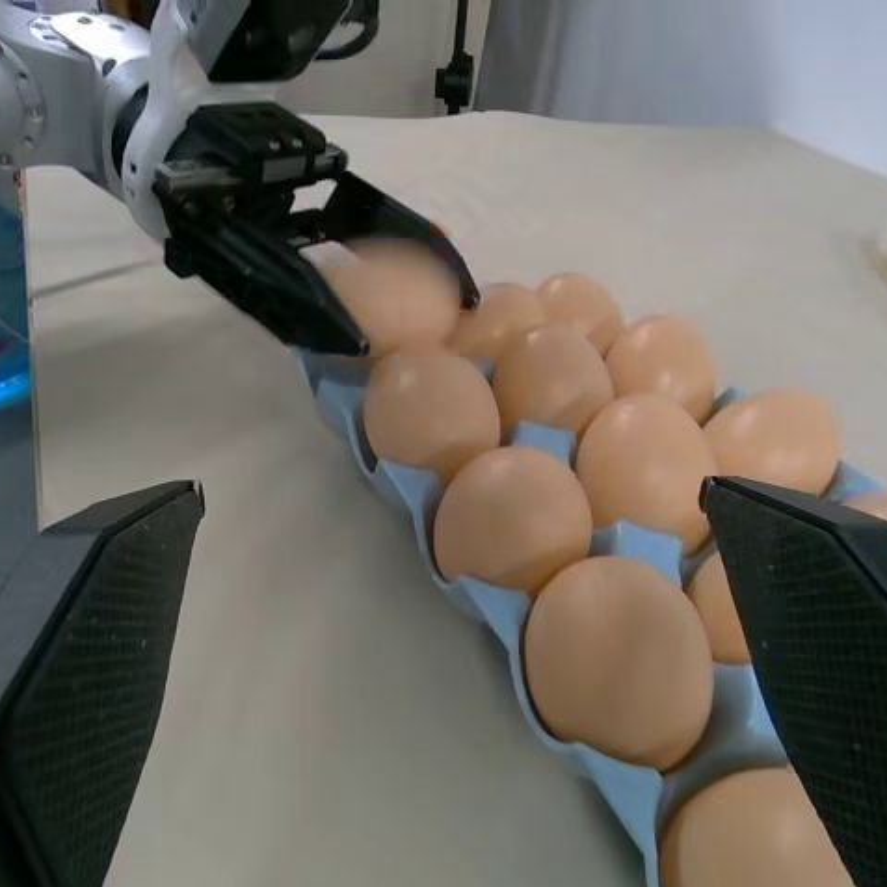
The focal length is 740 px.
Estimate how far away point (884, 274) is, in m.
0.512
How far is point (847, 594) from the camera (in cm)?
7.0
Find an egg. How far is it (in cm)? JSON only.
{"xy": [618, 655], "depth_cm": 16.8}
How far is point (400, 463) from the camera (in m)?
0.227
